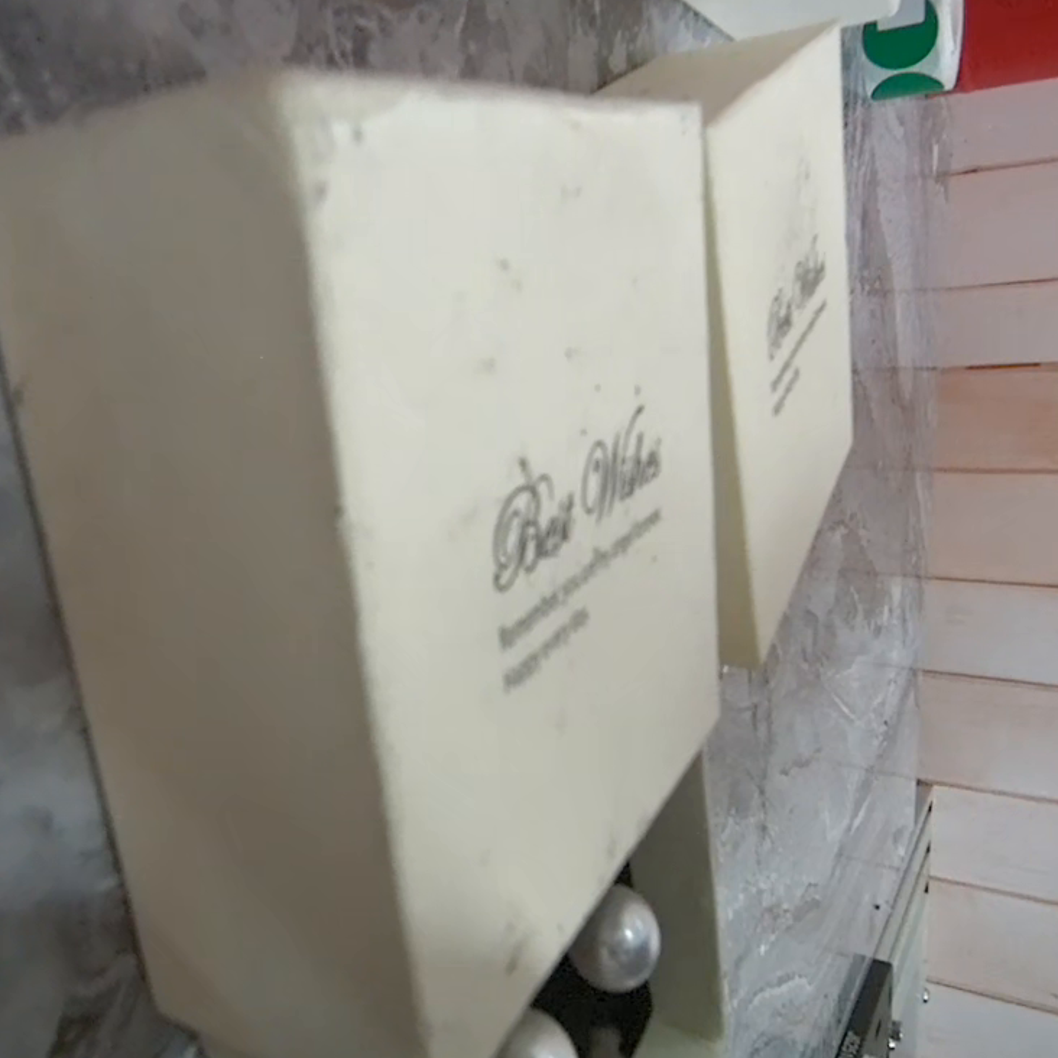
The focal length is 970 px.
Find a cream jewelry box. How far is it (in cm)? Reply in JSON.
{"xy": [366, 564], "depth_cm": 6.8}
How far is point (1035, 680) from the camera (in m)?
0.65
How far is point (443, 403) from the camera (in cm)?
7.4
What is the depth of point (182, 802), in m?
0.09
